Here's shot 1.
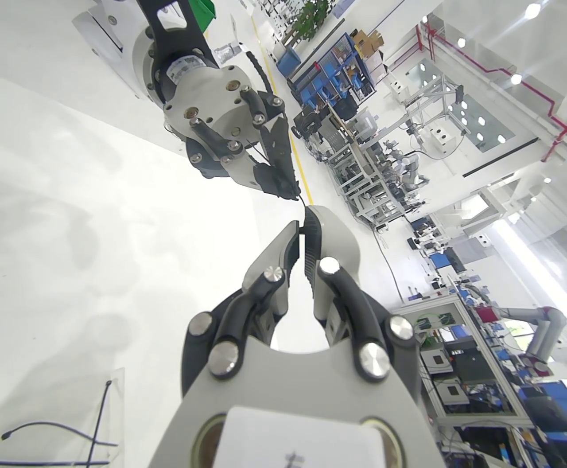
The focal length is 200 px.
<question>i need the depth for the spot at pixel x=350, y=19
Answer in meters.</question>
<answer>4.41</answer>
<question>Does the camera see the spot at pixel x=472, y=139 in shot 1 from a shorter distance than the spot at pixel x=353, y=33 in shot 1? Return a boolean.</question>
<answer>false</answer>
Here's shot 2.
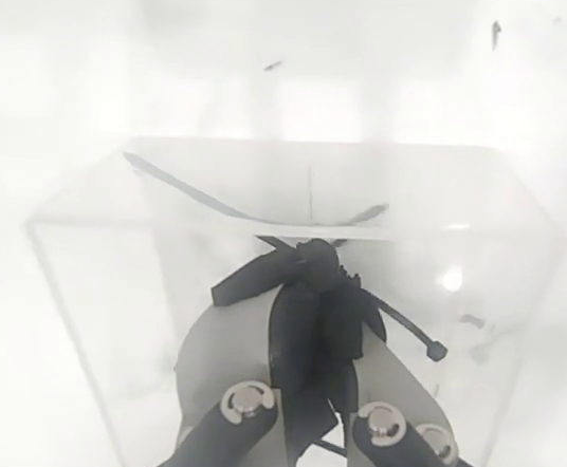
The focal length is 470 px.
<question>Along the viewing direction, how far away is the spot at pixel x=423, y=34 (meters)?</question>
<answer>0.11</answer>
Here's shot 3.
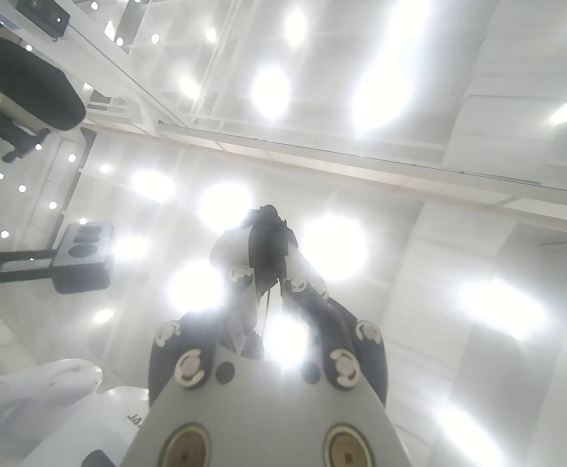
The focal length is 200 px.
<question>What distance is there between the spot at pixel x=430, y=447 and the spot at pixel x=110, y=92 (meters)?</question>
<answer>13.47</answer>
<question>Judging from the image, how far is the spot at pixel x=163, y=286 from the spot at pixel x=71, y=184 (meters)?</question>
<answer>8.27</answer>
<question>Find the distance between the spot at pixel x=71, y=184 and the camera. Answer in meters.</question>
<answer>10.35</answer>
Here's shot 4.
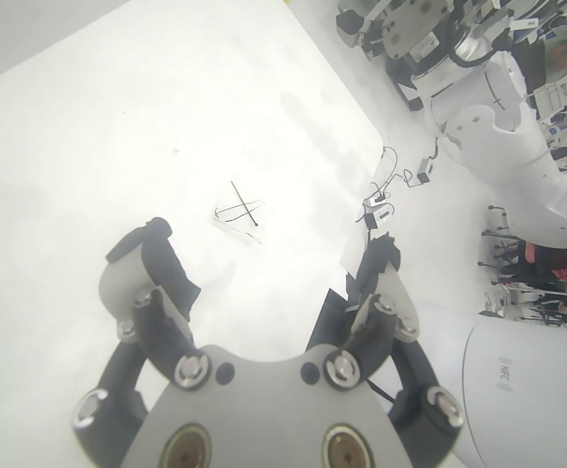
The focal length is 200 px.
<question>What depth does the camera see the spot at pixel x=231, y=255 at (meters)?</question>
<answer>0.36</answer>
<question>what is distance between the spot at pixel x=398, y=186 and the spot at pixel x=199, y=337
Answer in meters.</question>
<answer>2.17</answer>
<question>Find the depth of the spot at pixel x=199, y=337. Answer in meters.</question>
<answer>0.32</answer>
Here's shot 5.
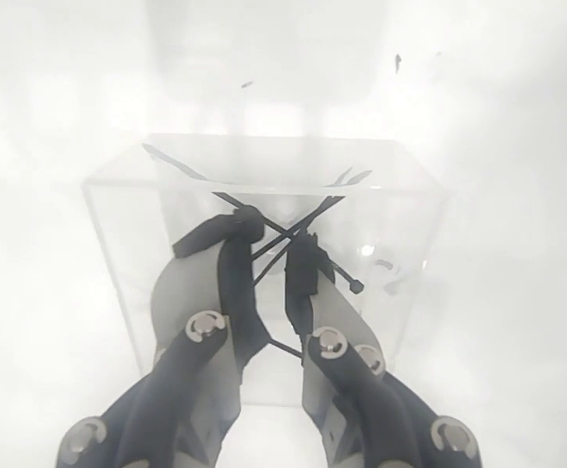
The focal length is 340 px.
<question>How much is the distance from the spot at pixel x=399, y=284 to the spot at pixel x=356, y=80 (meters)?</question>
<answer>0.09</answer>
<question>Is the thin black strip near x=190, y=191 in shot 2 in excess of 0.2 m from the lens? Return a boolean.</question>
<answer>false</answer>
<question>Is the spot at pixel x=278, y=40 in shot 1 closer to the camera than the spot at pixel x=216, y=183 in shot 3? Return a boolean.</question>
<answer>true</answer>
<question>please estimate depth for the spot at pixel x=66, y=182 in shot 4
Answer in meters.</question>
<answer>0.26</answer>
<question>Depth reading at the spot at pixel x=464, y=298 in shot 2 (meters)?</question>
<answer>0.13</answer>
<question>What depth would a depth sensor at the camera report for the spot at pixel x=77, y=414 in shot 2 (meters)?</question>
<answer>0.18</answer>
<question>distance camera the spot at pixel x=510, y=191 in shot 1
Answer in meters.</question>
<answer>6.13</answer>
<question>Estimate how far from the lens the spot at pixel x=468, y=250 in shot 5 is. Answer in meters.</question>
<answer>0.15</answer>
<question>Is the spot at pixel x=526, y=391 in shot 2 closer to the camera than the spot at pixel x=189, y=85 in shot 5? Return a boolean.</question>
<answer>false</answer>
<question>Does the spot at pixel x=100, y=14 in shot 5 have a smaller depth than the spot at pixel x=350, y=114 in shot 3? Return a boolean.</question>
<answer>true</answer>
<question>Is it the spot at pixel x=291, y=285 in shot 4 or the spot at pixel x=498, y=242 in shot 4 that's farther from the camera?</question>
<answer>spot at pixel x=498, y=242 in shot 4</answer>
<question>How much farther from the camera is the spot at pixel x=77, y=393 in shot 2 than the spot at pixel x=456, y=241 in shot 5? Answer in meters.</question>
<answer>0.03</answer>
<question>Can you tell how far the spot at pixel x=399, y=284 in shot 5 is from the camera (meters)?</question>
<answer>0.16</answer>
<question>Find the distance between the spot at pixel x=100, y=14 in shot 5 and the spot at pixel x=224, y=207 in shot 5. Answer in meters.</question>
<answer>0.07</answer>
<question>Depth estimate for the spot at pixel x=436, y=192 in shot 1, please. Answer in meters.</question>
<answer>6.50</answer>
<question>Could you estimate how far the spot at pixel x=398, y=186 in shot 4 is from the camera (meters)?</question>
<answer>1.91</answer>
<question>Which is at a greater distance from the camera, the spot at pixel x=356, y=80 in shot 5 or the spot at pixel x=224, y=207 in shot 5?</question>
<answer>spot at pixel x=224, y=207 in shot 5</answer>
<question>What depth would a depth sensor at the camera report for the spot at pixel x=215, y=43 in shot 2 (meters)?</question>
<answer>0.11</answer>
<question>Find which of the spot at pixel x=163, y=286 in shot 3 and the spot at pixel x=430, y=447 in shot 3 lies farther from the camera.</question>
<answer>spot at pixel x=163, y=286 in shot 3</answer>
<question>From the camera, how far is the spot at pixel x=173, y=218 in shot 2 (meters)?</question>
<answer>0.13</answer>
